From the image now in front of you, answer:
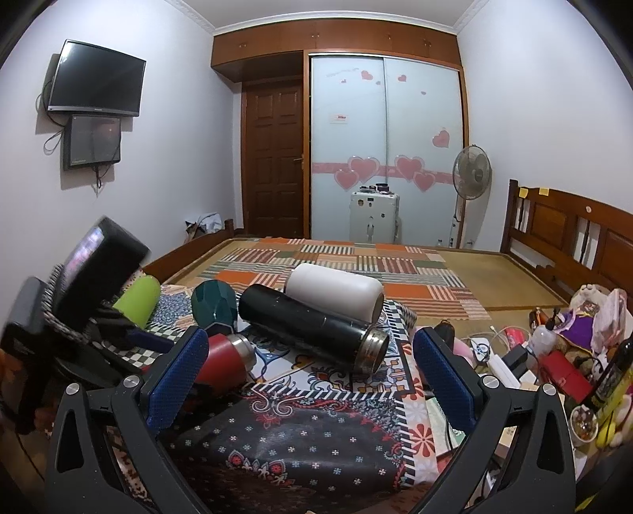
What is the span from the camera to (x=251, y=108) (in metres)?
2.466

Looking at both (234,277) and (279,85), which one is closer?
(234,277)

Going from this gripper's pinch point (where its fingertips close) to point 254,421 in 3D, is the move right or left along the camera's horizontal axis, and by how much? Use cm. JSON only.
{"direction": "left", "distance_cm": 5.4}

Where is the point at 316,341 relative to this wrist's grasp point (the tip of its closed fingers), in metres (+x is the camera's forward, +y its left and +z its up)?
(0.135, -0.007, -0.053)

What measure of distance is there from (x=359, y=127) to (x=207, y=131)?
1.471m

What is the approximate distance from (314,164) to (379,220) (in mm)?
808

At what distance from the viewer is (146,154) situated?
131.0cm

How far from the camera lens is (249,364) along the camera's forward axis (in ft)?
0.771

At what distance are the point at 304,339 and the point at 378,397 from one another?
0.357 ft

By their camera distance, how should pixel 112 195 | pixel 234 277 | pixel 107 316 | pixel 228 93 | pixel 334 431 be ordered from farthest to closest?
pixel 228 93 > pixel 112 195 > pixel 234 277 > pixel 334 431 > pixel 107 316

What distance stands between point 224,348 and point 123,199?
1522 mm

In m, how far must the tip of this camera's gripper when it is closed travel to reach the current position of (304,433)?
0.133

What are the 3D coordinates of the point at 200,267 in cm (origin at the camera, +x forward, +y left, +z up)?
(108.5, 51.9, -2.3)

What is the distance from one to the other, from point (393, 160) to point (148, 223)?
6.717 feet

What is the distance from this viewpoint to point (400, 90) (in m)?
1.689

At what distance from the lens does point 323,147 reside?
2.018 m

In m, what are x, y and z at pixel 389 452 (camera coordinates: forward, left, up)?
(0.158, -0.070, -0.167)

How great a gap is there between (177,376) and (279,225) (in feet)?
9.469

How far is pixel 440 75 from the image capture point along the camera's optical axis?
1.532 m

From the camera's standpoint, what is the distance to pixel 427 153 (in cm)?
185.6

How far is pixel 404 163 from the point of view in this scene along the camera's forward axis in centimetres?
193.3

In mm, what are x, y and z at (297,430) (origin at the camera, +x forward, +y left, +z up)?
(187, 11, -156)

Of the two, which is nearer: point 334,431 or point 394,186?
point 334,431

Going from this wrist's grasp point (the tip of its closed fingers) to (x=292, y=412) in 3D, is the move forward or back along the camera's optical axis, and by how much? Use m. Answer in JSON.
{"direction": "forward", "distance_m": 0.079}

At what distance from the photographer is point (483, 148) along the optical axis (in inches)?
58.38

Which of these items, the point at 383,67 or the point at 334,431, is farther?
the point at 383,67

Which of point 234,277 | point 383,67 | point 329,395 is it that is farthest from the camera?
point 383,67
